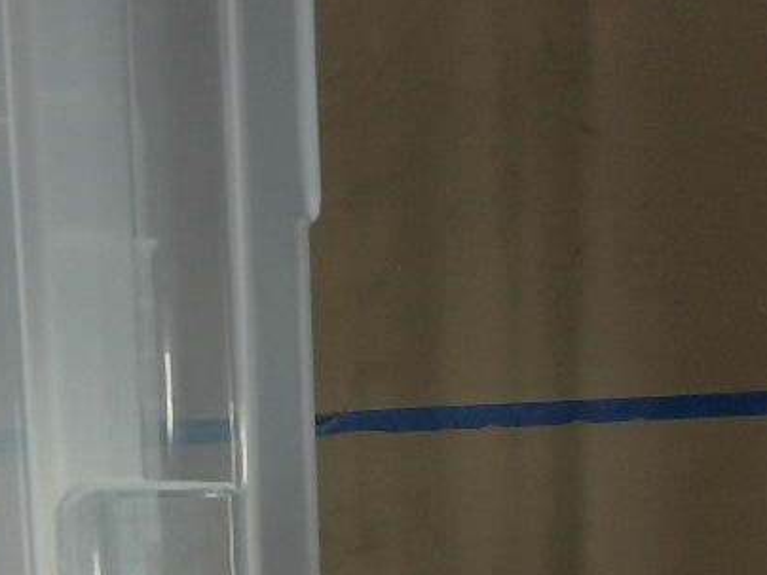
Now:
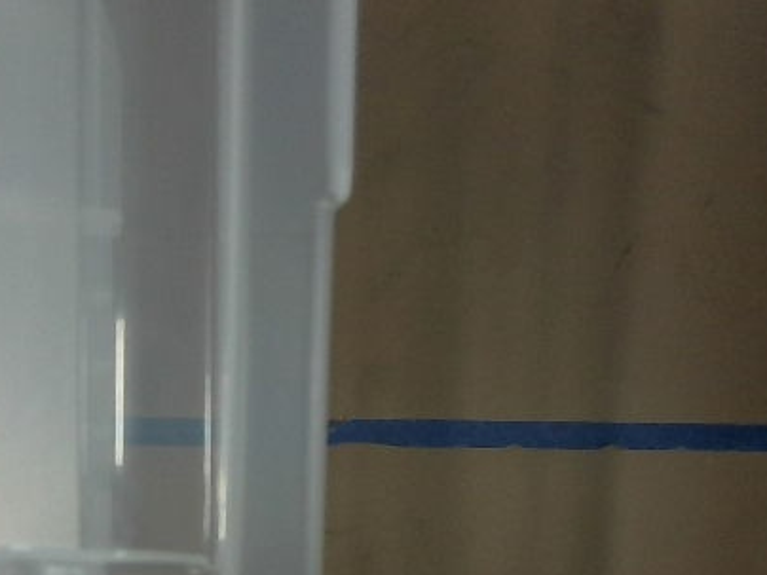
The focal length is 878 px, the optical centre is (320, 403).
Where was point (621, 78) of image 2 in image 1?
[561, 106]
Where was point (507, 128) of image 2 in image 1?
[467, 154]
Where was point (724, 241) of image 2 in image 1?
[661, 239]
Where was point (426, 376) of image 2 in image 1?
[412, 370]
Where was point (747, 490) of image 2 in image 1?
[699, 453]
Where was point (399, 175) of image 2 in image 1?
[378, 200]
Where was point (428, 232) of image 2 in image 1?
[405, 246]
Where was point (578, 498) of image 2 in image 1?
[551, 468]
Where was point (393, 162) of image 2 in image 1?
[372, 189]
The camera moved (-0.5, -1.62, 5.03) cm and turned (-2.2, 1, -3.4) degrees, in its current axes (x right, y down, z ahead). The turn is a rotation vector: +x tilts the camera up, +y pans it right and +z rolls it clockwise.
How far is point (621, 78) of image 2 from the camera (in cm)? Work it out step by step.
Match in image 1: (561, 106)
Lens distortion: small
Corrected for the turn = (561, 106) rotated by (2.2, -1, 3.4) degrees = (566, 84)
Parallax in x = 566 - 621 = -55 px
Pixels from centre = 566 - 320 = 246 px
Depth = (focal length · move right - pixels from centre · move ahead) / parallax = (878 · (-0.5) - 246 · 5.03) / (-55) = (-439 - 1237.38) / (-55) = -1676.38 / (-55) = 30.5 cm
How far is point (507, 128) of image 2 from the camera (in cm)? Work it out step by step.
Match in image 1: (467, 154)
Lens distortion: small
Corrected for the turn = (467, 154) rotated by (2.2, -1, 3.4) degrees = (469, 127)
Parallax in x = 469 - 507 = -38 px
Pixels from centre = 469 - 320 = 149 px
Depth = (focal length · move right - pixels from centre · move ahead) / parallax = (878 · (-0.5) - 149 · 5.03) / (-38) = (-439 - 749.47) / (-38) = -1188.47 / (-38) = 31.3 cm
